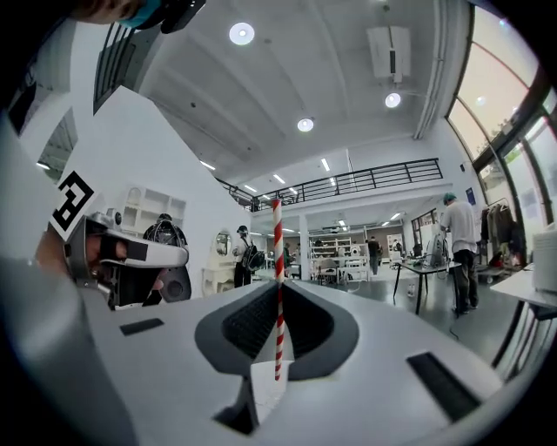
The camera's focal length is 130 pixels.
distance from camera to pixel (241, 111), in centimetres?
The camera is 444.8 cm from pixel (241, 111).
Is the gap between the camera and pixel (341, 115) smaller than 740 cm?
yes
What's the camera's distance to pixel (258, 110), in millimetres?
Its depth is about 4413 mm.
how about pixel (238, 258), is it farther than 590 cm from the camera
no
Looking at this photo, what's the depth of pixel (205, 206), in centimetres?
It's roughly 251.4 cm from the lens.
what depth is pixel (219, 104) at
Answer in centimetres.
Its depth is about 400.4 cm.
